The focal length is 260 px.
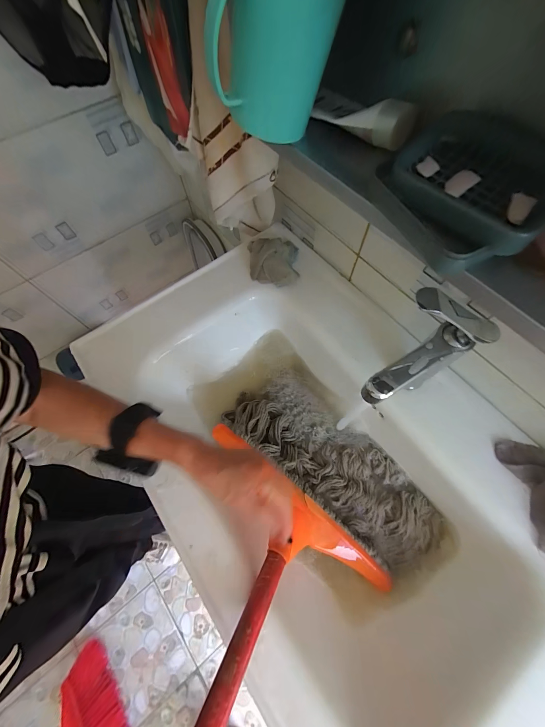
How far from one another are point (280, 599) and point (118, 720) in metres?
0.982

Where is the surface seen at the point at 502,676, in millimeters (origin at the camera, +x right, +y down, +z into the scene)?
(255, 346, 293)

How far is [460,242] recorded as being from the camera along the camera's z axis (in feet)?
0.646

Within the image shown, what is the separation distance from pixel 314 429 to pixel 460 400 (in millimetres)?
236

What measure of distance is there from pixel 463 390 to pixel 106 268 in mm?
1111

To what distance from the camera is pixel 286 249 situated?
495 mm

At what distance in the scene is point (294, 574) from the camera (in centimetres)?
40.0

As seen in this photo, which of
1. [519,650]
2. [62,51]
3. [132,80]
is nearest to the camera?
[519,650]

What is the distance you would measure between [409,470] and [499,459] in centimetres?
12.5

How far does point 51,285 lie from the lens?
0.848 m

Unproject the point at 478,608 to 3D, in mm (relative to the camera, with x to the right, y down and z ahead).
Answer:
(267, 318, 344)

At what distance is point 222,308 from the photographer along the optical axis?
502 mm

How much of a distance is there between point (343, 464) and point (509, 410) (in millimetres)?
254

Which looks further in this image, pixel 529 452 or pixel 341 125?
pixel 529 452

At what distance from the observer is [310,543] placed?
1.244 ft

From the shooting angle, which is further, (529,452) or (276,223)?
(276,223)

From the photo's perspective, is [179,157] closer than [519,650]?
No

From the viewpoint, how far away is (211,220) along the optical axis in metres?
0.879

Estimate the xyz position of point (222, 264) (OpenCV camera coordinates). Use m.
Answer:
(-0.098, -0.193, 0.510)

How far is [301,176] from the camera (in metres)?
0.383

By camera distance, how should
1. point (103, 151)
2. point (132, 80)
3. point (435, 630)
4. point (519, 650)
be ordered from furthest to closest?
point (103, 151) > point (132, 80) > point (435, 630) > point (519, 650)

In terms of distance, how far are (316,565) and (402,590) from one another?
127mm

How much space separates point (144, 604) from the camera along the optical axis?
0.927m
